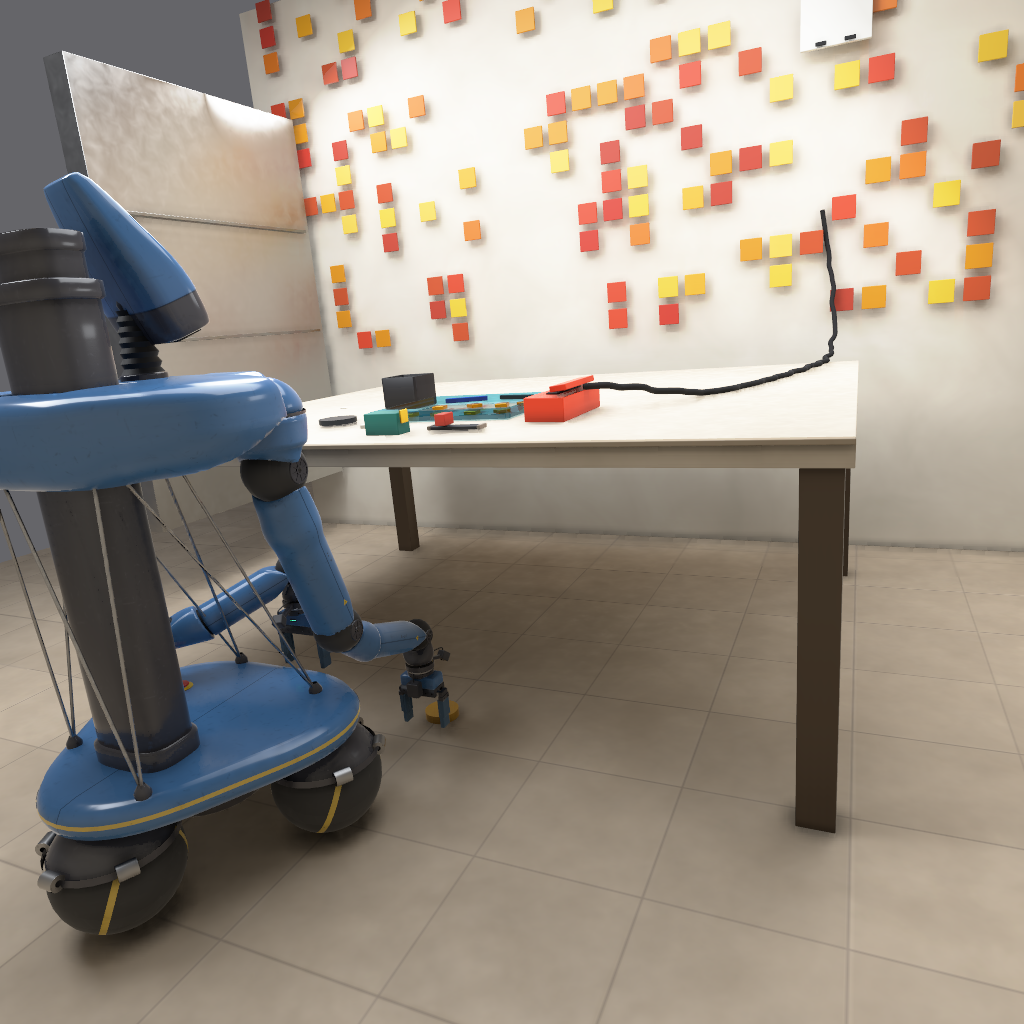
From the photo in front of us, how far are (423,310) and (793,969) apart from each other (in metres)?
2.96

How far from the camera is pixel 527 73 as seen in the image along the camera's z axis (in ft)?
9.78

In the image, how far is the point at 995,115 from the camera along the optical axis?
2413 millimetres

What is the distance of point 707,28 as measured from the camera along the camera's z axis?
2683 millimetres

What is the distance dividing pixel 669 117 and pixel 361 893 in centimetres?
273.2

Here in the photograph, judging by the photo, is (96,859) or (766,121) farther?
(766,121)

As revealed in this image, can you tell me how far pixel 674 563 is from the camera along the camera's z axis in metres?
2.91

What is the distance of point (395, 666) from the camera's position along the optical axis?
87.49 inches

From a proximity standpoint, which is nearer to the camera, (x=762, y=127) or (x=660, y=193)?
(x=762, y=127)

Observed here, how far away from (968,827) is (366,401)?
81.30 inches

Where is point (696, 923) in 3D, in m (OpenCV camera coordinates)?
(0.298, 0.666, 1.202)

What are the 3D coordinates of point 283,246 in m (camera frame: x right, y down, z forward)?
(-1.044, -1.213, 3.394)

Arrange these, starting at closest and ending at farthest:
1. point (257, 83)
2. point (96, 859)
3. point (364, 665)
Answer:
point (96, 859), point (364, 665), point (257, 83)

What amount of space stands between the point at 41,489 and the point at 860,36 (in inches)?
108.51

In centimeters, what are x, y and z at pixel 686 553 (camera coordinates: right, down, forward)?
(70.7, 16.8, 301.1)

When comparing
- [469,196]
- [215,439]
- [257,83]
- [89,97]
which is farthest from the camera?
[257,83]

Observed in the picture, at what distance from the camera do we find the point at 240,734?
1.38 metres

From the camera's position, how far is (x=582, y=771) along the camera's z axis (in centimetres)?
163.0

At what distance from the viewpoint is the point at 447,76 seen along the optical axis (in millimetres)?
3117

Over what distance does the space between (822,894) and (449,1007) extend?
63.3cm

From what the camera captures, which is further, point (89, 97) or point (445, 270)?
point (445, 270)

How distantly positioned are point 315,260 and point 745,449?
295.6cm

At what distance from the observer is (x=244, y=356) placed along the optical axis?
125.88 inches
